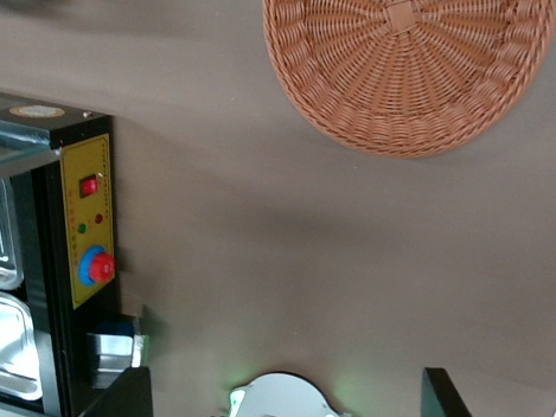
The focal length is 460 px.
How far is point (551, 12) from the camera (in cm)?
43.8
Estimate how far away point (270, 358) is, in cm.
74.3
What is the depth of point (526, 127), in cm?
53.0
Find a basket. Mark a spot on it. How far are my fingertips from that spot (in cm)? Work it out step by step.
Where the fingertips would meet: pixel (290, 374), depth ≈ 16.3 cm
Basket: pixel (407, 40), depth ≈ 51.2 cm
Forward = object depth - fingertip depth = 51.2 - 16.3 = 34.9 cm
Right of the fingertips ≈ 10.4 cm
Down from the fingertips ≈ -26.1 cm
Total distance = √(forward² + right² + down²) = √(34.9² + 10.4² + (-26.1)²) = 44.8 cm
